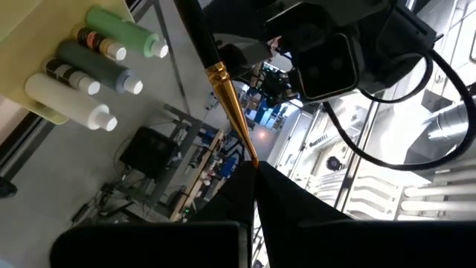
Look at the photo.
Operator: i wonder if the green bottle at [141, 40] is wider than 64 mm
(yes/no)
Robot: No.
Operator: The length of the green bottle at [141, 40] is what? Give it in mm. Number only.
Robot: 167
